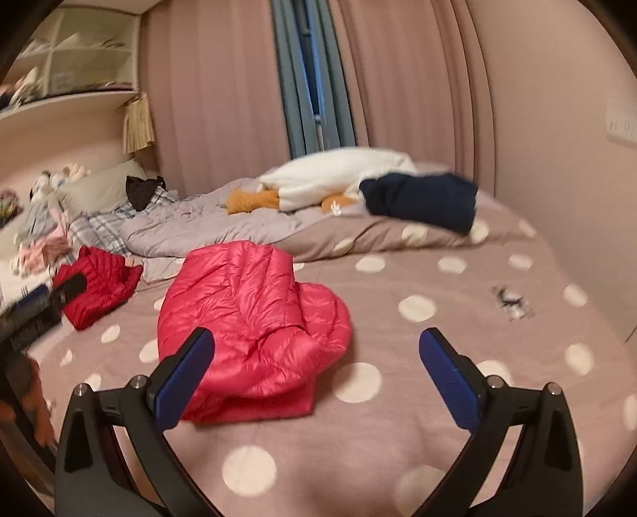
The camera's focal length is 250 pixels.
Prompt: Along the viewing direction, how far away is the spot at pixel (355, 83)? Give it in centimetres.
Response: Roughly 105.2 cm.

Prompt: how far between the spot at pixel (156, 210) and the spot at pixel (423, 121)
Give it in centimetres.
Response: About 149.2 cm, straight-line.

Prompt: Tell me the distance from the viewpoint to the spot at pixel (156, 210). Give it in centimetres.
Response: Depth: 100.9 cm.

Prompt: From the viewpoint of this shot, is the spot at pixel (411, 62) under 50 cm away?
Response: no

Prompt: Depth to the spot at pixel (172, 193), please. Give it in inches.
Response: It's about 54.2 in away.

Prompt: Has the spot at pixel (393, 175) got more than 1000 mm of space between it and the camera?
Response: no

